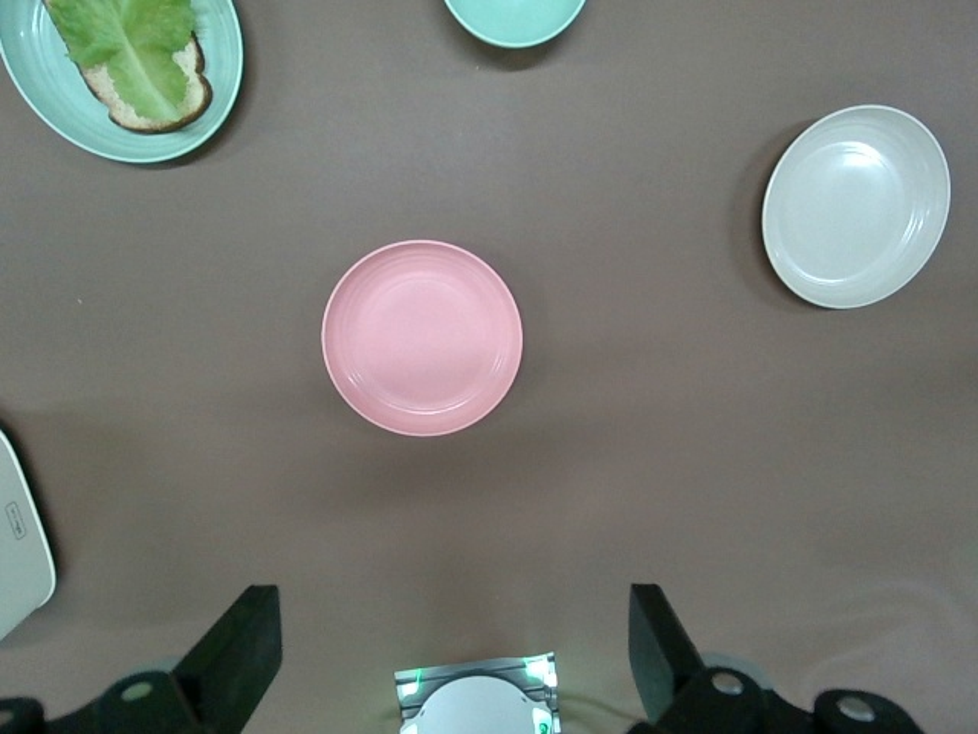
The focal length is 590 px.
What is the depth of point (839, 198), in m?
0.600
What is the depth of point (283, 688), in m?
0.705
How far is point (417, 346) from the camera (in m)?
0.612
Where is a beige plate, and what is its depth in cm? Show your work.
Pixel: (858, 207)
Endpoints: (782, 280), (930, 132)
Apparent size = √((930 − 782)² + (280 − 132)²) = 209 px
True size ≈ 19.9 cm
Distance from the camera = focal length × true size ÷ apparent size = 590 × 19.9 ÷ 209 = 56.2 cm
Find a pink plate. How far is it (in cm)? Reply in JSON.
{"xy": [424, 337], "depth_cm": 61.0}
